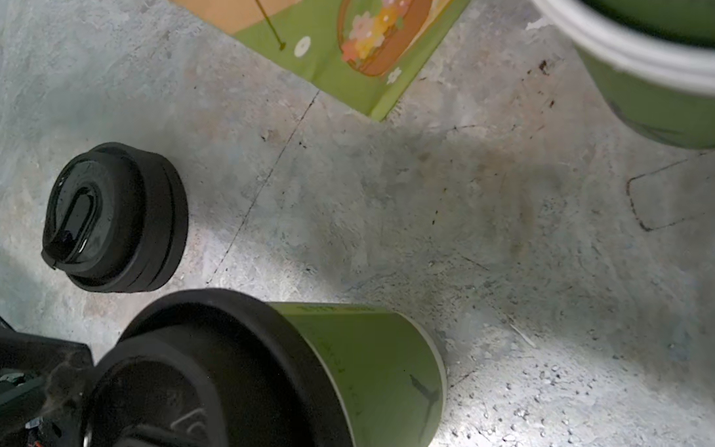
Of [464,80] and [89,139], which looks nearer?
[464,80]

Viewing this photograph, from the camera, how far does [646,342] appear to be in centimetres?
16.1

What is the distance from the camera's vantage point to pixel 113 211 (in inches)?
10.03

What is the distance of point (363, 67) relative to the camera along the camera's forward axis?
0.18m

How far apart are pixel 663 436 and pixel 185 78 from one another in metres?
0.31

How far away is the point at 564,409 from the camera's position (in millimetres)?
172

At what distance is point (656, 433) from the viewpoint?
157 mm

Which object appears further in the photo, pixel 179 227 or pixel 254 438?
pixel 179 227

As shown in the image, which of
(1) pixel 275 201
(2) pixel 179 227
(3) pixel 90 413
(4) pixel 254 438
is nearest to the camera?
(4) pixel 254 438

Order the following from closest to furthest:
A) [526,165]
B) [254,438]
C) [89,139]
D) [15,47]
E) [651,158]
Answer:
[254,438] → [651,158] → [526,165] → [89,139] → [15,47]

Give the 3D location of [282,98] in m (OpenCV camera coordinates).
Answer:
(-0.043, -0.065, 0.253)

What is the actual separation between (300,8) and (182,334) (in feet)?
0.33

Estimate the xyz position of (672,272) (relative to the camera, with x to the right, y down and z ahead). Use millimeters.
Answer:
(111, 17, 159)

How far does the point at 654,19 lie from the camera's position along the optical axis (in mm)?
64

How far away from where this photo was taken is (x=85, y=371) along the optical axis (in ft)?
0.48

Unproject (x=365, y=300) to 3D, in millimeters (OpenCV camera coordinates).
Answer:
(4, 36, 218)

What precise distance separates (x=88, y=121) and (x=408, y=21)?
28.6 centimetres

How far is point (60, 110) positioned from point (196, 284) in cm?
21.3

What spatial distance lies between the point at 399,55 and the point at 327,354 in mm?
129

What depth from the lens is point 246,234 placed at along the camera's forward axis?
0.26 meters

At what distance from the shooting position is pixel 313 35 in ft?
0.52

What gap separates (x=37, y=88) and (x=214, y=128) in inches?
9.16

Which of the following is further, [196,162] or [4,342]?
[196,162]
